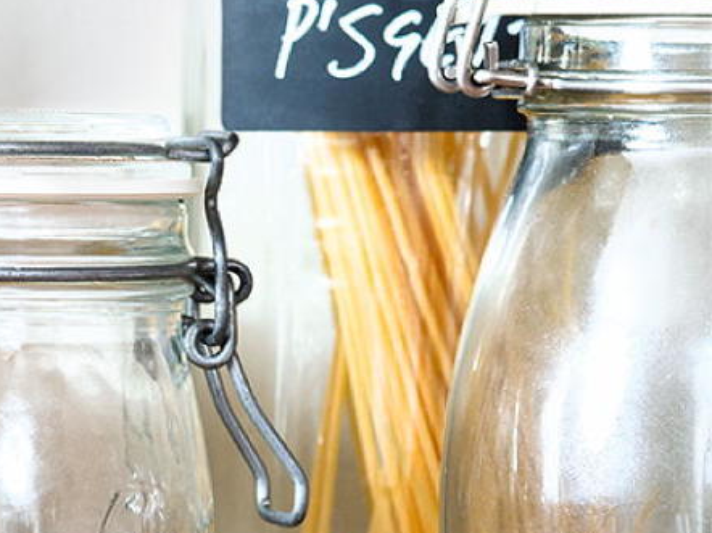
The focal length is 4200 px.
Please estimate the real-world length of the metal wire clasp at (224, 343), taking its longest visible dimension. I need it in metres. 0.074 metres
